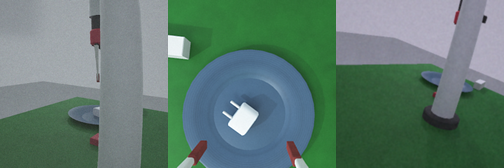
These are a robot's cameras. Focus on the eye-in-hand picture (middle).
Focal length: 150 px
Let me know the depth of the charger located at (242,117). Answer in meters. 0.215 meters
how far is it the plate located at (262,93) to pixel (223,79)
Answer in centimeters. 6.5 centimeters
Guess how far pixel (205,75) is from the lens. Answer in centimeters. 22.7 centimeters
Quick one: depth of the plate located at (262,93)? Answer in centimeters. 24.2 centimeters
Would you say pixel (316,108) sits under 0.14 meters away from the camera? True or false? false
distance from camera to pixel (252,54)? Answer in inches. 9.1 inches
